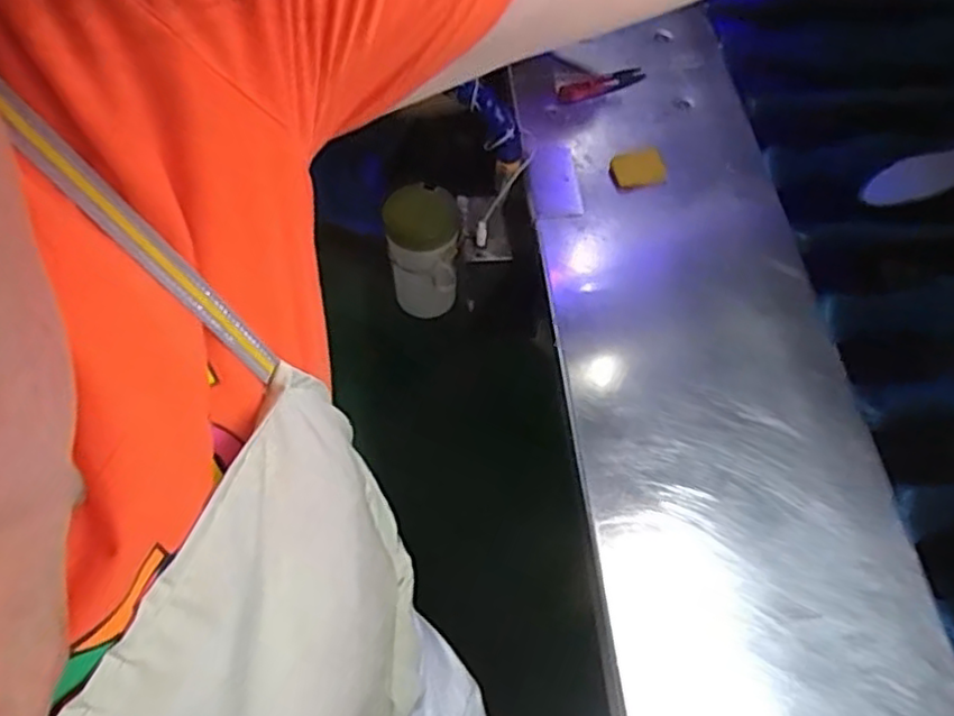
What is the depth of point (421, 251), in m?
0.769
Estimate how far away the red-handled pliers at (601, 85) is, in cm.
80.6
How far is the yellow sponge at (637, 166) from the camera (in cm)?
74.6
